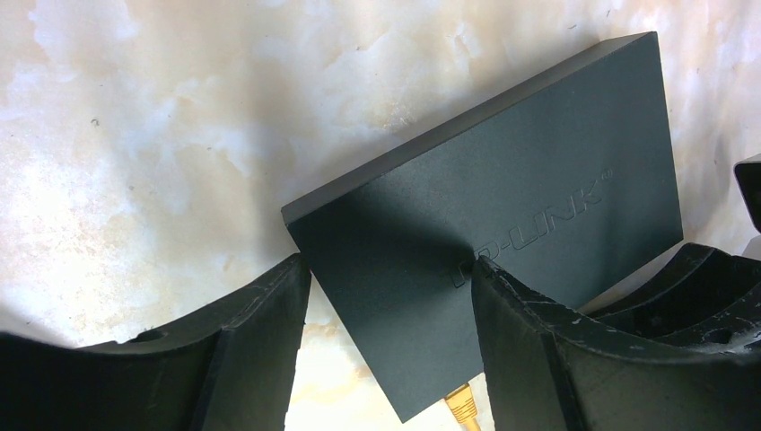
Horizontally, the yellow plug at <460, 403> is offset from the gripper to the right.
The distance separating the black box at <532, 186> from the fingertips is 64 millimeters.
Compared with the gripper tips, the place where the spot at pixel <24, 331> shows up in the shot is lower.
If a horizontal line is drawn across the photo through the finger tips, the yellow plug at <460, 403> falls below it.
